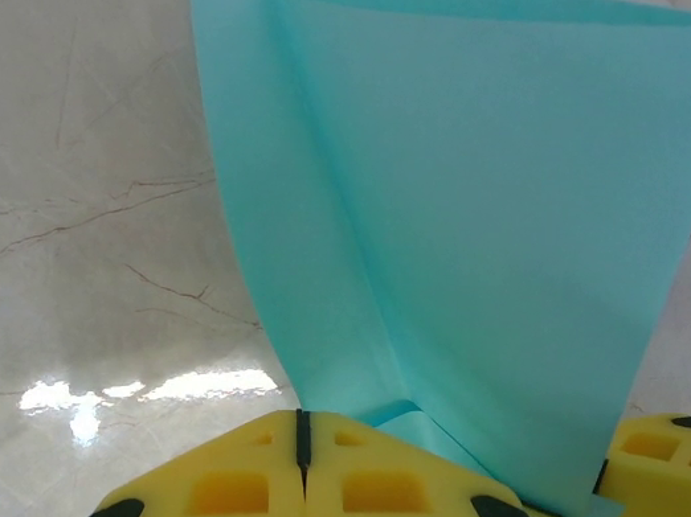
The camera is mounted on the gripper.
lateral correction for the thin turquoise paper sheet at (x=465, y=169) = right
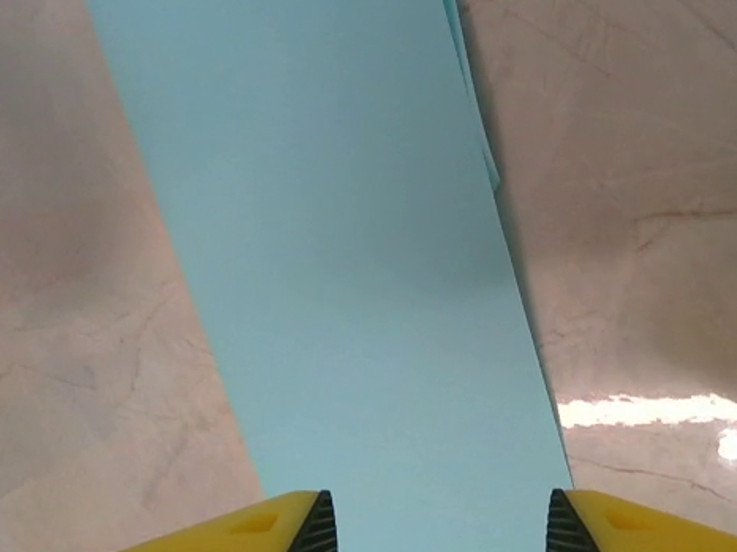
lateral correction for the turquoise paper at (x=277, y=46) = left
